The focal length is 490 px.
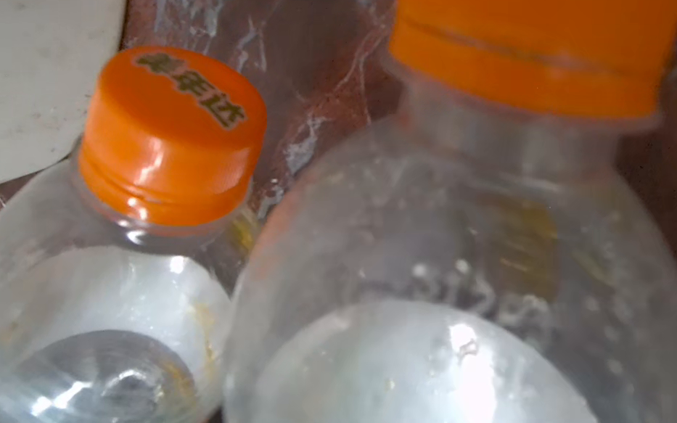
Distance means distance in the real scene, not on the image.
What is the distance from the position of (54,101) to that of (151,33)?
3.6 centimetres

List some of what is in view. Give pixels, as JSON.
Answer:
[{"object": "orange-capped bottle", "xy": [457, 339]}]

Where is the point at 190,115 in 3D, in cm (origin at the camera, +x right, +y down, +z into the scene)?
(-2.5, -1.6, 8.8)

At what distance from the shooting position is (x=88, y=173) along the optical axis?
9.5cm

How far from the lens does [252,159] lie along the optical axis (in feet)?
0.310

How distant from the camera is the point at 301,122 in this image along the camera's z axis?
0.399 ft

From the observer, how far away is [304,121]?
0.396 feet

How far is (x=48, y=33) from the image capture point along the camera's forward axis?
0.139 metres

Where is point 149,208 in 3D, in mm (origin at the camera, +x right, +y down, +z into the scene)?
(-32, -1, 92)

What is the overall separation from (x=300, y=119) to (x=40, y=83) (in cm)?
8.1

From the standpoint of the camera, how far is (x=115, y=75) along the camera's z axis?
0.297 feet

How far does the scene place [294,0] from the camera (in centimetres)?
11.1

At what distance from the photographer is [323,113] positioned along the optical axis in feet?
0.381
